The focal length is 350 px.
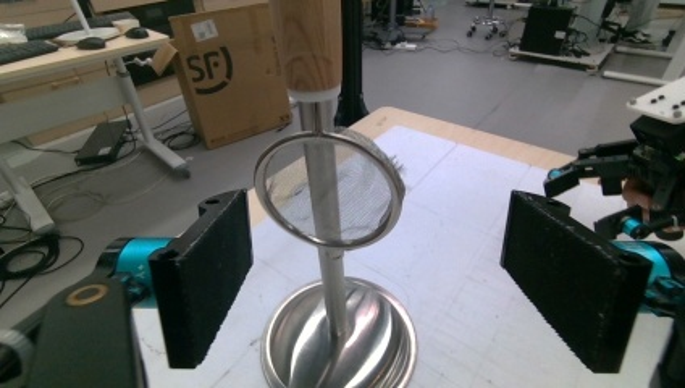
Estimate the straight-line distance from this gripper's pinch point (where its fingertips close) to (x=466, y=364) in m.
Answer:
0.271

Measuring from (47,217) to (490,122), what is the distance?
2.196 metres

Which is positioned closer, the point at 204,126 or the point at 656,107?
the point at 656,107

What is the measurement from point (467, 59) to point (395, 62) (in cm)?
61.6

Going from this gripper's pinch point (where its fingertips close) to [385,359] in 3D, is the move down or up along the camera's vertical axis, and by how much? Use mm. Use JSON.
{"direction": "down", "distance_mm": 143}

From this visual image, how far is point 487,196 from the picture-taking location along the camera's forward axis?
50.7 centimetres

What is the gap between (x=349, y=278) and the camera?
394 millimetres

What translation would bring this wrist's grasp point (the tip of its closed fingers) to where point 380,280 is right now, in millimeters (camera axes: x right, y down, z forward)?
(33, 89, 280)

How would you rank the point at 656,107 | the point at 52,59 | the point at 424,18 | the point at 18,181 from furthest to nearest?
the point at 424,18
the point at 18,181
the point at 52,59
the point at 656,107

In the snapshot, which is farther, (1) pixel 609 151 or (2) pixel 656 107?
(1) pixel 609 151

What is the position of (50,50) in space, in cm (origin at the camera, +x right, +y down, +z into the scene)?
(-102.6, -50.3, 122.3)

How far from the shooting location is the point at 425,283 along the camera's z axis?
1.278 feet

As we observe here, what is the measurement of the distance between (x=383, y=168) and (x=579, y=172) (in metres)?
0.312

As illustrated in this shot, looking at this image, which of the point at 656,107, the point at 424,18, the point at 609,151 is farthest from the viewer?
the point at 424,18

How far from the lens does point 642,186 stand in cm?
35.9

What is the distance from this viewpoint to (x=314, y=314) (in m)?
0.350

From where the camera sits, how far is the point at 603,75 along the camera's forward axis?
101.35 inches

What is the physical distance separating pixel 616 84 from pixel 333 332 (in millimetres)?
2991

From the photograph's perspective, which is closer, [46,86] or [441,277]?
[441,277]

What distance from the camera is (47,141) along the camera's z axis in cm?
197.3

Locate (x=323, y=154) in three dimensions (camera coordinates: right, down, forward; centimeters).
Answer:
(-1.0, -2.2, 19.2)

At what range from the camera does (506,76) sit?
259.4 cm

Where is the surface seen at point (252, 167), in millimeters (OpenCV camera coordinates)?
(-444, -132, 1731)

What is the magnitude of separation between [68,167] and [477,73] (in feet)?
8.862

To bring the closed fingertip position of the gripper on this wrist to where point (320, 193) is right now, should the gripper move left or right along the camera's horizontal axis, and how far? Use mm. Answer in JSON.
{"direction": "left", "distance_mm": 22}

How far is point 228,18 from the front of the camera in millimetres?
1620

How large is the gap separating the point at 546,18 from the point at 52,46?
9.969 feet
